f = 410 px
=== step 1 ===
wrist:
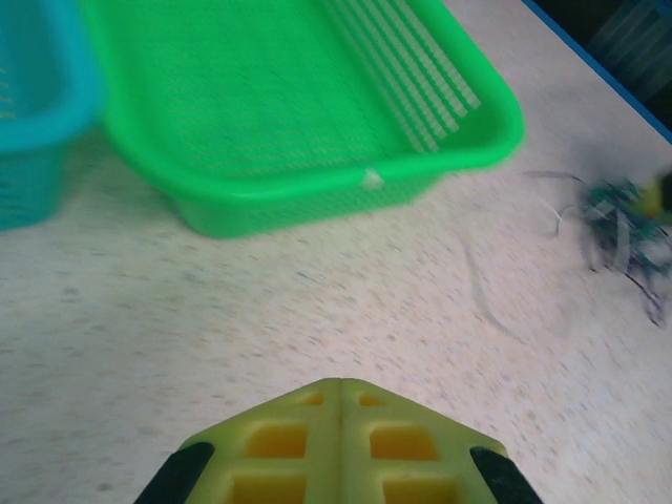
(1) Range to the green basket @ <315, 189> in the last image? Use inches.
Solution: 7.7 in
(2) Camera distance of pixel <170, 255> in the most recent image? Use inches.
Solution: 10.1 in
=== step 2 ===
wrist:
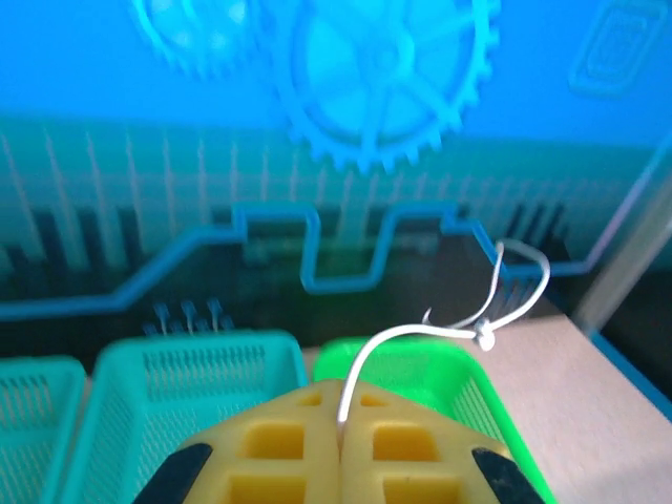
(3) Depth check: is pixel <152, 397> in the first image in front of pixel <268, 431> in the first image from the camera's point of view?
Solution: no
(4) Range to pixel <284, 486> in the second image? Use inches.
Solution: 2.3 in
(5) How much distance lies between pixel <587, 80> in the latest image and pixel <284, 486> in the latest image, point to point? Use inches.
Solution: 26.4 in
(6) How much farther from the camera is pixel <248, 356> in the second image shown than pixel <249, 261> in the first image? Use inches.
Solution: 13.1 in
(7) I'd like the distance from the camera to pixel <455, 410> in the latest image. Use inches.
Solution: 25.2 in
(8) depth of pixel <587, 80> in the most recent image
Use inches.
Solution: 22.0 in
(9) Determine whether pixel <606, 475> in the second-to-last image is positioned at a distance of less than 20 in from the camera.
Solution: yes
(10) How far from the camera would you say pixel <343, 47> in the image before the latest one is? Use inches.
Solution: 15.9 in
